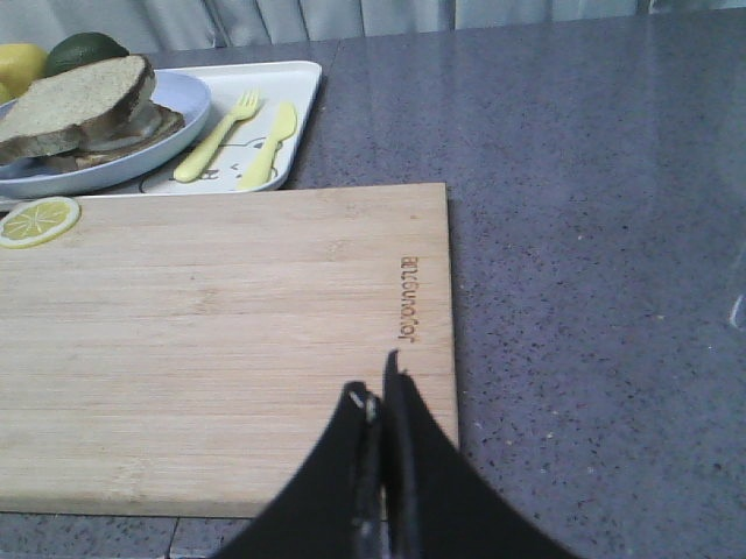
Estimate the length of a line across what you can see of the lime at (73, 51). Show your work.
True size ≈ 7.2 cm
Opposite edges: (46, 59), (115, 41)
Size in the image = √((115 − 46)² + (59 − 41)²) = 71 px
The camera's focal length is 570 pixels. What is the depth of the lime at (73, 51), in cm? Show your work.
Distance from the camera = focal length × true size / size in the image = 570 × 7.2 / 71 = 57.8 cm
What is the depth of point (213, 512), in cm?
25.0
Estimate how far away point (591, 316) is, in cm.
32.3
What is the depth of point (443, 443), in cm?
8.7
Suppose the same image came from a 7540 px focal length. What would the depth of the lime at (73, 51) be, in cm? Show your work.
Distance from the camera = focal length × true size / size in the image = 7540 × 7.2 / 71 = 764.6 cm
